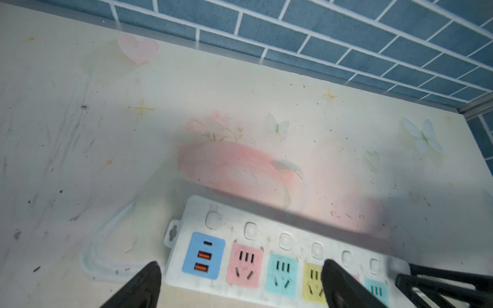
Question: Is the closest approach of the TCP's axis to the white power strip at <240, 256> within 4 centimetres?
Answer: no

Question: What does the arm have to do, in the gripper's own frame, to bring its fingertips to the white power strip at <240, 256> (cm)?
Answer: right by 0.2 centimetres; down by 7.4 centimetres; forward by 6.5 centimetres

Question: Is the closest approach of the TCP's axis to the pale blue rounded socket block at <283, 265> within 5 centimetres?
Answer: no

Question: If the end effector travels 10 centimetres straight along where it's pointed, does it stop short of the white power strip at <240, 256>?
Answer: no

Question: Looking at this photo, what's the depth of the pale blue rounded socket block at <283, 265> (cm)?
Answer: 19.5 centimetres

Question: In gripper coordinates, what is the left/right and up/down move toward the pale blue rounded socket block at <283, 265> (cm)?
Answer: right by 5.1 centimetres; down by 9.2 centimetres

